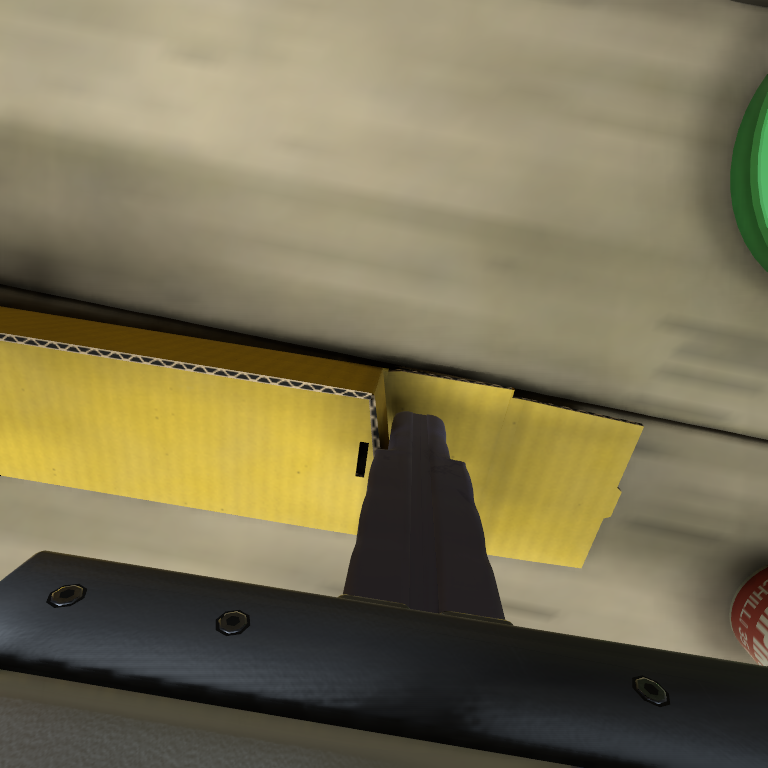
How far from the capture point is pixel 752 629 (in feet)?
0.81

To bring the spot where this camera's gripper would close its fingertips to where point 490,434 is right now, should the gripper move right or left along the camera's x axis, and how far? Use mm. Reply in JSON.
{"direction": "right", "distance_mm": 38}

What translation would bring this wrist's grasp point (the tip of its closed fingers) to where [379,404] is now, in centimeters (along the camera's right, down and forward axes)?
(-1.5, -1.6, -2.5)

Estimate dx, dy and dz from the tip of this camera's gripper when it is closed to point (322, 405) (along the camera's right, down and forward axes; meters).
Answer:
(-0.044, -0.014, 0.025)

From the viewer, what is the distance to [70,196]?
24.1cm

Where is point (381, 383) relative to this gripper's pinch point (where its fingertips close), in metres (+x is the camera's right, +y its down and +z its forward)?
(-0.015, -0.024, -0.006)

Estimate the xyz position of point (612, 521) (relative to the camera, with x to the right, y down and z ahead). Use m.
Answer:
(0.126, 0.076, 0.260)

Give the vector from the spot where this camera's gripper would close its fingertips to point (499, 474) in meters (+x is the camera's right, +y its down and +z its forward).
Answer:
(0.045, 0.022, 0.033)

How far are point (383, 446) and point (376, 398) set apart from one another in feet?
0.08

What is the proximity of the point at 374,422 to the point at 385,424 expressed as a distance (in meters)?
0.04

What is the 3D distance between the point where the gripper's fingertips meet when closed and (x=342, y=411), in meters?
0.04

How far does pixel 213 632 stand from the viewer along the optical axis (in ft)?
0.21

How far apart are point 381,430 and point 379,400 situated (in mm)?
12

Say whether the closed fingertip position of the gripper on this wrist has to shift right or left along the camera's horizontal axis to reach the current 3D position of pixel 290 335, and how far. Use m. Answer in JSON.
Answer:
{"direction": "left", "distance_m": 0.063}

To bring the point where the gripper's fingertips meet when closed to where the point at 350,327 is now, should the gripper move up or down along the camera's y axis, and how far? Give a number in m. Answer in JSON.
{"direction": "up", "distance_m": 0.053}

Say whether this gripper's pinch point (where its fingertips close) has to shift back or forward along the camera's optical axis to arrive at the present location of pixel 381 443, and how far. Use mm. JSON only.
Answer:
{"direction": "back", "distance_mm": 29}

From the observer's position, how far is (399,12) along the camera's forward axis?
8.52 inches

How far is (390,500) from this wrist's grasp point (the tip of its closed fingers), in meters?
0.08

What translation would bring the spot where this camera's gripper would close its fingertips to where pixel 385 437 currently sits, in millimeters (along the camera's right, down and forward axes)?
(-13, -1, -5)

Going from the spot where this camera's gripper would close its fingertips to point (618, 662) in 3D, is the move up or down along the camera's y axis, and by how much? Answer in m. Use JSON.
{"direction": "down", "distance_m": 0.017}
